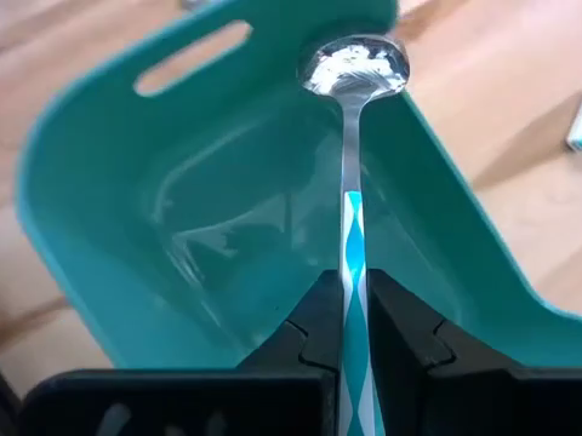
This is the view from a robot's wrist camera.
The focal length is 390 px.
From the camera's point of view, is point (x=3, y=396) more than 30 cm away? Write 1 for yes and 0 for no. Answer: 0
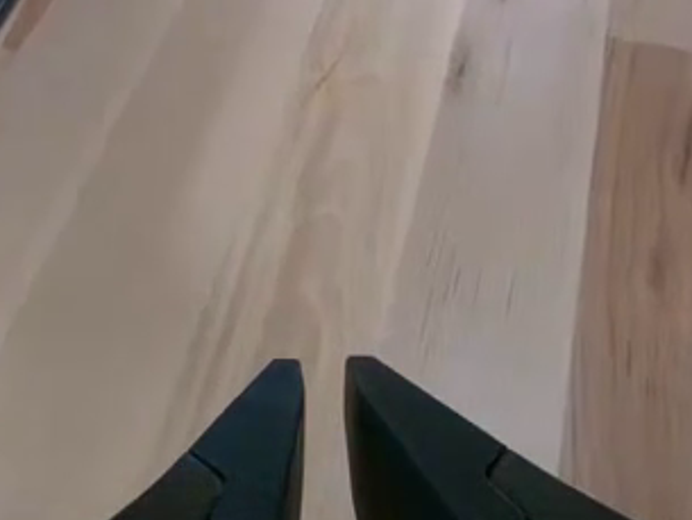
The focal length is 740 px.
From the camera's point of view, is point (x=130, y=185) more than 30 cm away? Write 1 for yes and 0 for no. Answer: 0
